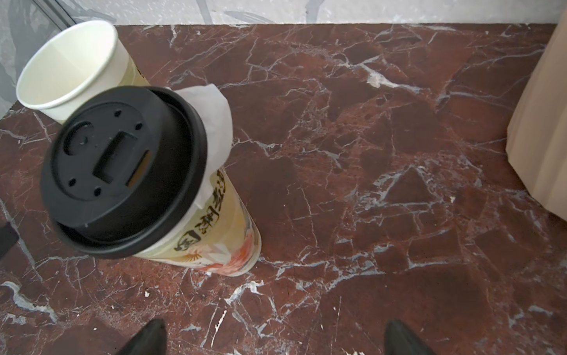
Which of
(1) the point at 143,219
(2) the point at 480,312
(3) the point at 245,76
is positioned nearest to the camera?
(1) the point at 143,219

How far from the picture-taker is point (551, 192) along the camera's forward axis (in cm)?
22.4

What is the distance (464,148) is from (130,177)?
0.311m

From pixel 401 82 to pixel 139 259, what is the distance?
37.7 centimetres

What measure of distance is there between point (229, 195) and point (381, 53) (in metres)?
0.301

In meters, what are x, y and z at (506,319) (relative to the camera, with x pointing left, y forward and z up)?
(-0.178, 0.217, -0.105)

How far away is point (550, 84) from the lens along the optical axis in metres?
0.197

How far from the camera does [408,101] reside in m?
0.324

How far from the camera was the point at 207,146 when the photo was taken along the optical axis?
0.454 feet

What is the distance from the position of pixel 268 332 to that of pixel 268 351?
0.015m

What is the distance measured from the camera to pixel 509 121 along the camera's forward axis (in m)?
0.290

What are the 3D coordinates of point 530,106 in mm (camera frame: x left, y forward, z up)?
(-199, 223, 53)

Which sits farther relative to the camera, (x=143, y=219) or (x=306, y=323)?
(x=306, y=323)

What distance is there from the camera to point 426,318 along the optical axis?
22.7cm

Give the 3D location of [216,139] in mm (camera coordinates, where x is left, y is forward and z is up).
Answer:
(38, 147, 20)

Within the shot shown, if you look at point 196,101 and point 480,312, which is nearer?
point 196,101

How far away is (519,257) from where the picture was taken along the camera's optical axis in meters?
0.234

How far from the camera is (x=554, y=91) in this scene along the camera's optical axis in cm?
19.2

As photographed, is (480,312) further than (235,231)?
Yes

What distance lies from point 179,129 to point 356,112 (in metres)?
0.252

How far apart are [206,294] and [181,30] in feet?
1.465

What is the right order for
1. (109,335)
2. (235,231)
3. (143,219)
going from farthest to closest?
(109,335)
(235,231)
(143,219)

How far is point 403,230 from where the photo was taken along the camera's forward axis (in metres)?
0.261
